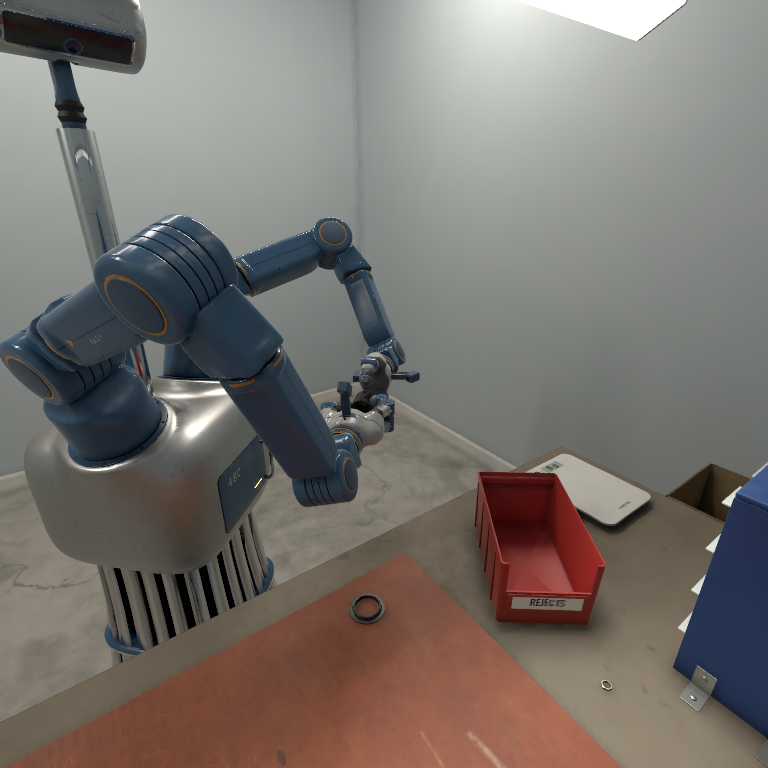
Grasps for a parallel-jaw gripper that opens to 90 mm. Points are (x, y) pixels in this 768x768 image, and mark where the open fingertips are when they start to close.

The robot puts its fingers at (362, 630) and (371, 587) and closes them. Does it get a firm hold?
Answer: Yes

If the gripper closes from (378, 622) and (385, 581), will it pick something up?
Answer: No

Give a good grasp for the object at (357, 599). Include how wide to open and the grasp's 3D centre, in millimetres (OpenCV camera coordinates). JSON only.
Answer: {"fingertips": [[346, 609], [388, 607]], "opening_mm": 67, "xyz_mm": [-27, 357, 703]}

